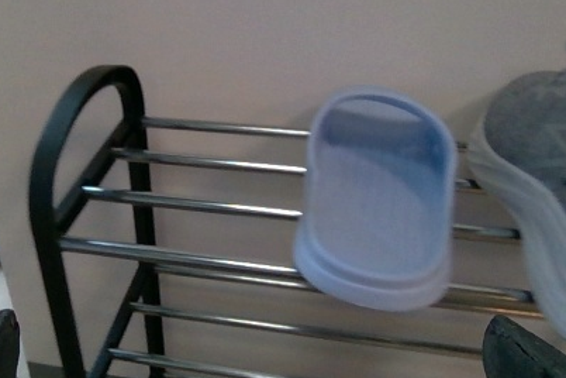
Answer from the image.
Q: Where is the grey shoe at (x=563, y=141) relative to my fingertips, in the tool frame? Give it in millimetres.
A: right by 198; down by 60; forward by 221
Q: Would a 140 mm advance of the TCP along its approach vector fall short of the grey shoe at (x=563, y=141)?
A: yes
